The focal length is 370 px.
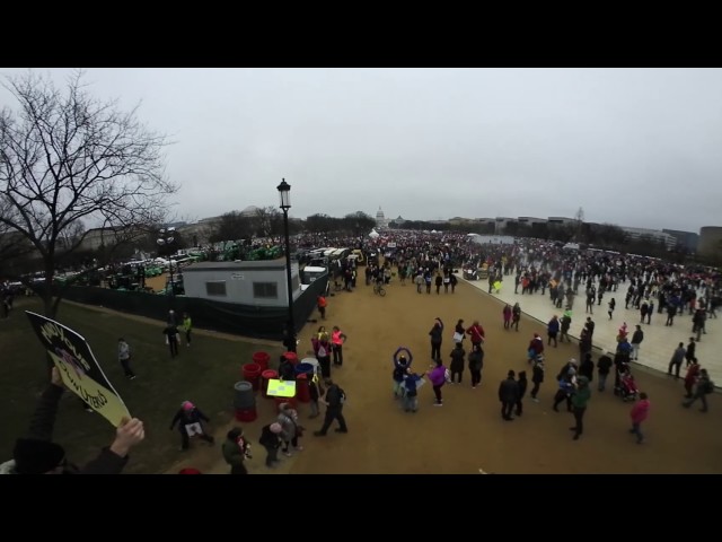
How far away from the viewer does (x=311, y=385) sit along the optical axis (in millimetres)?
9977

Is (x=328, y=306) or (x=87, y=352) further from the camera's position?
(x=328, y=306)

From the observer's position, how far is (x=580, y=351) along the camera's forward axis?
13492 mm

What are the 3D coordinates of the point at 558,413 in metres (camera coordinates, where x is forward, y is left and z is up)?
(9.86, -5.24, -3.78)

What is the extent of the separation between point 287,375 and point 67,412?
5.51m

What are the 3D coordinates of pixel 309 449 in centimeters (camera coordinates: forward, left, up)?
(833, 115, -400)

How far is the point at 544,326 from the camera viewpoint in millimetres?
18422

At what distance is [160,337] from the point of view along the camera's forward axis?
1541 cm

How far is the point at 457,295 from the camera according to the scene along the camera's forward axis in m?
25.2

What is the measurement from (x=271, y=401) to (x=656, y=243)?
77.6m

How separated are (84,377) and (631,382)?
12772 millimetres

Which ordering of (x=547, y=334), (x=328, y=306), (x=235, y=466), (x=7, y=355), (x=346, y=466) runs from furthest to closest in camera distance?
(x=328, y=306)
(x=547, y=334)
(x=7, y=355)
(x=346, y=466)
(x=235, y=466)

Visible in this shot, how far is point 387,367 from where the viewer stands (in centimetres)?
1295

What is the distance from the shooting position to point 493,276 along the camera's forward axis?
2809cm

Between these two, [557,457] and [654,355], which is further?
[654,355]

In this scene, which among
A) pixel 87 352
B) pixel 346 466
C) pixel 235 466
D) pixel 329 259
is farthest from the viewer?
pixel 329 259

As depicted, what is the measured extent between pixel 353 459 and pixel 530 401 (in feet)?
18.3

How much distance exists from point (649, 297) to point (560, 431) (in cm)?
2086

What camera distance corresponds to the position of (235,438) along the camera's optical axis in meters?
6.59

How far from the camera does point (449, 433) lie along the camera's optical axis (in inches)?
352

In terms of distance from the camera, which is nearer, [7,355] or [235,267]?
[7,355]

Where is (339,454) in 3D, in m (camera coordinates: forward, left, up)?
(8.17, 0.48, -4.02)

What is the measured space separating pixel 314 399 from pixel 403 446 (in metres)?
2.67
